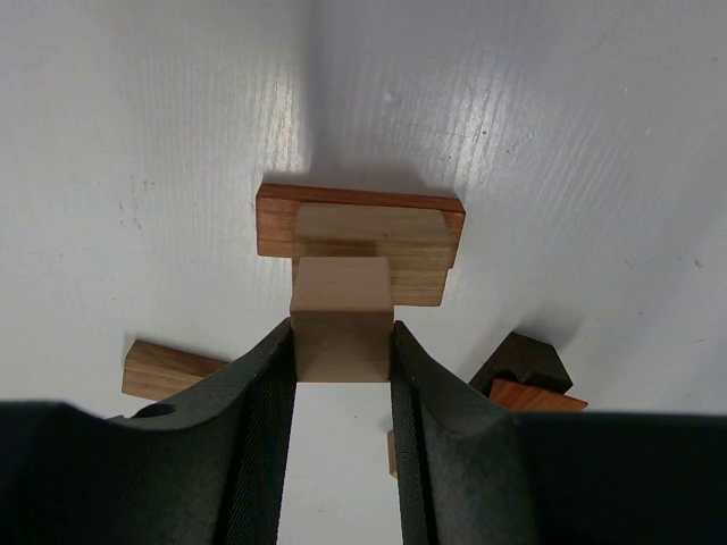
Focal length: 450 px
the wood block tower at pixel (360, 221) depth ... 17.3 cm
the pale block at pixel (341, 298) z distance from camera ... 12.7 cm
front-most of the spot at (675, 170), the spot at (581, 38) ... the spot at (581, 38)
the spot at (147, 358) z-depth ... 24.2 cm
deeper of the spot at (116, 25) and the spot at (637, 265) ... the spot at (637, 265)
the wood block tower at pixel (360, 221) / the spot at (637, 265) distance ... 14.9 cm
